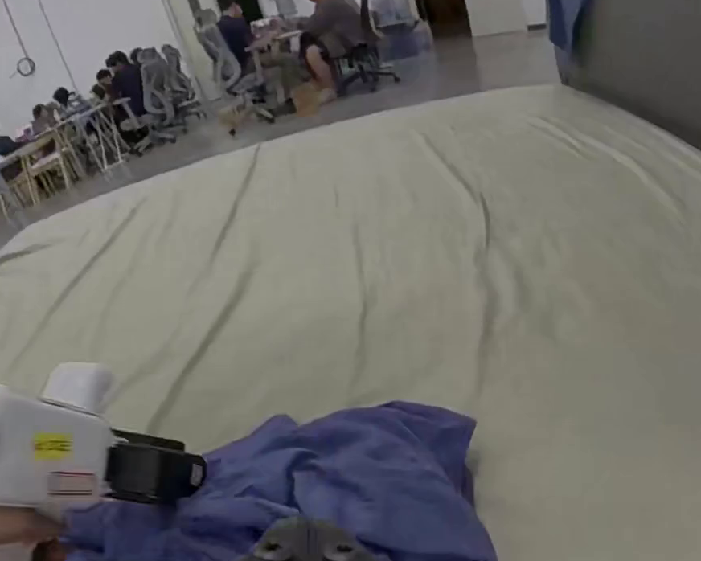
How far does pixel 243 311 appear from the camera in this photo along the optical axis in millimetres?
582

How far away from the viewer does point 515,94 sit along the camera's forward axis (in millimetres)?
1199

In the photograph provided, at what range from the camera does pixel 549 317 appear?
444 millimetres

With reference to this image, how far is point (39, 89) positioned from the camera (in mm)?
6170

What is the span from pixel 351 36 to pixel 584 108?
11.382 feet

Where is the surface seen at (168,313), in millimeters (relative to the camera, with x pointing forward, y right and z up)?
(625, -263, -46)

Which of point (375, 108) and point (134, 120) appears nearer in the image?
point (375, 108)

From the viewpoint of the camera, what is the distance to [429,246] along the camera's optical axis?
611mm

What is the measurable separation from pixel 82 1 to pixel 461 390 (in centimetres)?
807.5

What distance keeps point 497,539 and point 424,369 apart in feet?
0.60

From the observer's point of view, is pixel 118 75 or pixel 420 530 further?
pixel 118 75

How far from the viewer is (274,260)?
68.0 cm

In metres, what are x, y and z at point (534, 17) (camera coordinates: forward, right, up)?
(6.144, 2.956, 4.154)

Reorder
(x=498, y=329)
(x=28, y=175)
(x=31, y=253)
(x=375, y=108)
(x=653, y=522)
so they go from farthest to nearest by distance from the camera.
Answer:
(x=28, y=175) > (x=375, y=108) > (x=31, y=253) > (x=498, y=329) > (x=653, y=522)

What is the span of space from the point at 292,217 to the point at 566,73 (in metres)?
0.94

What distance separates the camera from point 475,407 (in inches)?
14.75

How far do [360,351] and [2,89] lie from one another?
8.95 m

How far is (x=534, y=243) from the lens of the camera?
0.56m

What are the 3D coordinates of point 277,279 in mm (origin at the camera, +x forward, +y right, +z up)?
(630, -101, 2)

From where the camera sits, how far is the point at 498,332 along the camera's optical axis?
445 millimetres

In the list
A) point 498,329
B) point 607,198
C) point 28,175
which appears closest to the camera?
point 498,329

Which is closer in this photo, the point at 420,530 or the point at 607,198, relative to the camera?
the point at 420,530

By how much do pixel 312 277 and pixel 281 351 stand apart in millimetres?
145
